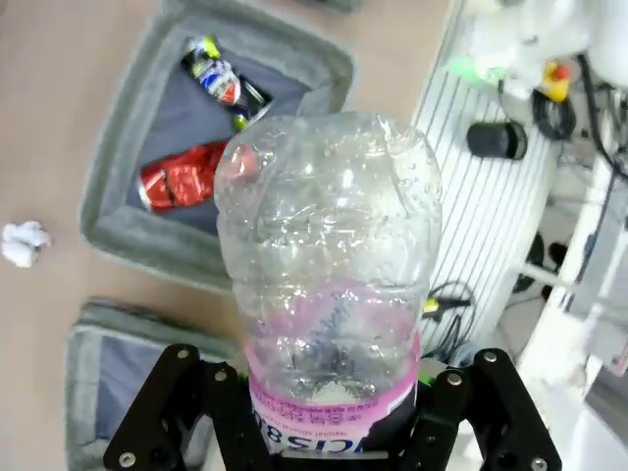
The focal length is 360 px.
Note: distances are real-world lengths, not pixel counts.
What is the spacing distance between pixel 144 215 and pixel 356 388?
374mm

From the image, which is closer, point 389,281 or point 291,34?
point 389,281

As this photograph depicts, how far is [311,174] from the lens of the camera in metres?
0.084

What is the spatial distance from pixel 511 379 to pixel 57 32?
0.526 meters

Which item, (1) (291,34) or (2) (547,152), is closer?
(1) (291,34)

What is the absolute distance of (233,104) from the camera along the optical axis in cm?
34.4

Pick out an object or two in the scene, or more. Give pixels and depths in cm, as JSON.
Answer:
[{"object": "bottle", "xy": [330, 266], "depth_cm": 8.2}]

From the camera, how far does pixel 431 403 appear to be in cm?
9.5

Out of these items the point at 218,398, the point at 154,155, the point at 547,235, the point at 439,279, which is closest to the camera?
the point at 218,398

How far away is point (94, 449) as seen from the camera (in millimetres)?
416

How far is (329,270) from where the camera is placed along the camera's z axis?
0.083 metres

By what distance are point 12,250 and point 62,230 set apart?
0.241 feet

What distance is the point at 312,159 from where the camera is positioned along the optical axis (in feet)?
0.281

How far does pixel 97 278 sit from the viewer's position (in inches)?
15.31

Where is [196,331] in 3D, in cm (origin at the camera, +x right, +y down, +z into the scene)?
(-15.8, 11.8, 43.8)

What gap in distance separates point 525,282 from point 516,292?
36 millimetres

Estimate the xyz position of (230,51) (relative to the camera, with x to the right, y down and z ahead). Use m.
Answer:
(-0.102, -0.219, 0.368)

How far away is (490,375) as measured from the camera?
0.104 metres
